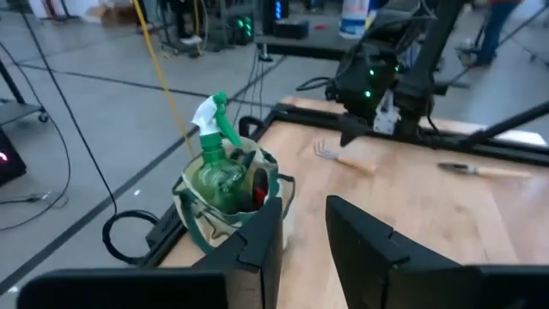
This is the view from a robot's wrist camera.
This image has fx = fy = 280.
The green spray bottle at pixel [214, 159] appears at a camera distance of 400 mm.
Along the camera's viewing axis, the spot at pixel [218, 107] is 367 mm out.
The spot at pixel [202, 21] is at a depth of 4702 mm.
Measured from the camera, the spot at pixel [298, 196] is 563 mm away.
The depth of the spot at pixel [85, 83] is 3369 mm.
